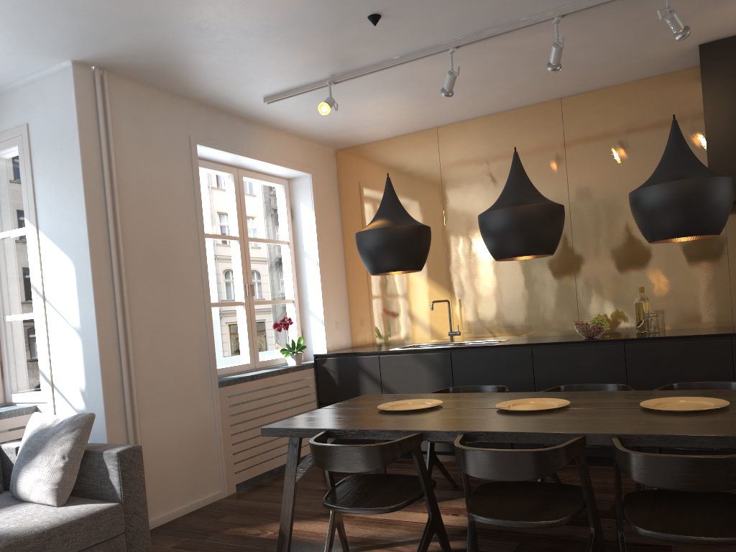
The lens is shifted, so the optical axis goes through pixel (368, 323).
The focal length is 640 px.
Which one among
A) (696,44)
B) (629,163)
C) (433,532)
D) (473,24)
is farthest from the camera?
(629,163)

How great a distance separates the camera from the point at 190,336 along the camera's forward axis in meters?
4.30

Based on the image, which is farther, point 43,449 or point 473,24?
point 473,24

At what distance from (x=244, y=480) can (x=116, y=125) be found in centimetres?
257

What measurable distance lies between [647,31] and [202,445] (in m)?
3.90

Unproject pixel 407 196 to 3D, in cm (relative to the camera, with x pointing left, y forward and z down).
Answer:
(-36, 577, -116)

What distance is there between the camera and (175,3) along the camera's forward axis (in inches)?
122

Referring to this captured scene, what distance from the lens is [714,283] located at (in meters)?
4.63

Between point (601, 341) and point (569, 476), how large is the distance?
939 mm

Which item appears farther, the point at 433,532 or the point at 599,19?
the point at 599,19

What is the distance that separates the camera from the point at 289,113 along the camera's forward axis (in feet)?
16.0

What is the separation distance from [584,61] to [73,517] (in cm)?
413

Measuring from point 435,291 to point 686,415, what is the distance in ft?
10.6

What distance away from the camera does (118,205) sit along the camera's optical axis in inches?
150

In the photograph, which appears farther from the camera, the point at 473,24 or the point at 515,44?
the point at 515,44

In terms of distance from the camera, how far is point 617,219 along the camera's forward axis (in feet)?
16.2

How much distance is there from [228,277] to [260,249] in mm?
3773

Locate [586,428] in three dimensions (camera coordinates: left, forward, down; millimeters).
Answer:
(-869, 2523, 417)

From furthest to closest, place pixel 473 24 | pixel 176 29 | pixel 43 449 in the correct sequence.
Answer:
pixel 473 24 → pixel 176 29 → pixel 43 449

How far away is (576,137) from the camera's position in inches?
198

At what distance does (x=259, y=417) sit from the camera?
4.92 metres

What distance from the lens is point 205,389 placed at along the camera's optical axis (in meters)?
4.39

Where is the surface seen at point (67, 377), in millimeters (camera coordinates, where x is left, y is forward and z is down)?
(1806, 3816, 324)
